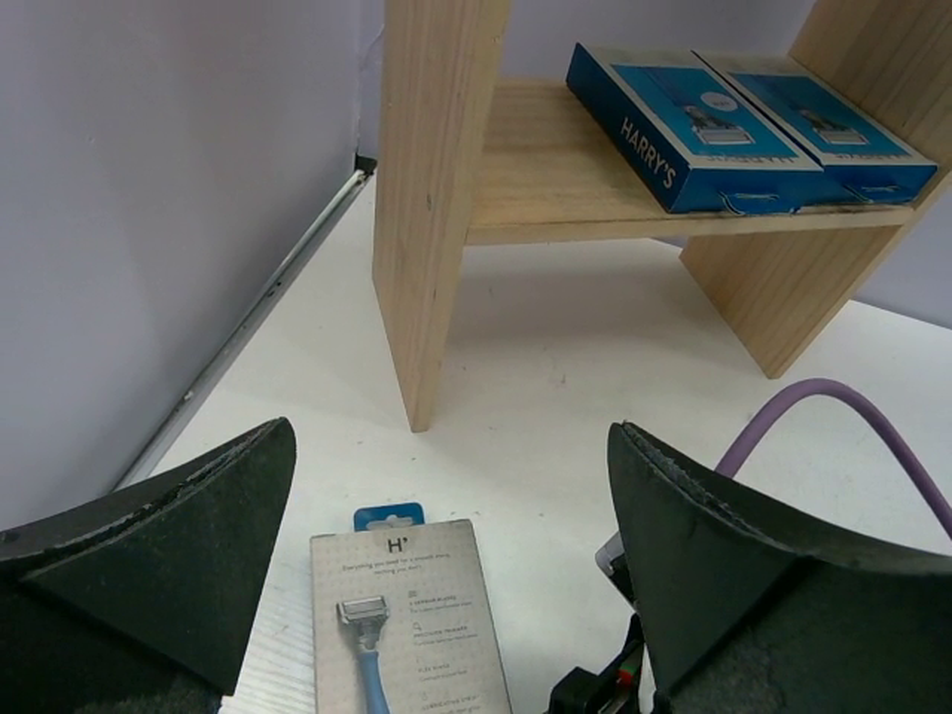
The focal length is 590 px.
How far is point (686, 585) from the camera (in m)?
0.10
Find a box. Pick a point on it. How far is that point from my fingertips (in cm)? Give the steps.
Where the fingertips would meet: at (453, 431), depth ≈ 14.9 cm
Box: at (878, 170), depth ≈ 41.7 cm
Forward = object depth − fingertip depth = 41.7 − 14.9 = 26.8 cm
Right of the fingertips ≈ 29.8 cm
Down from the fingertips ≈ -15.7 cm
Distance = √(forward² + right² + down²) = √(26.8² + 29.8² + (-15.7)²) = 43.0 cm
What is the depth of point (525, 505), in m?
0.47
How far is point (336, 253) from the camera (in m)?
0.63
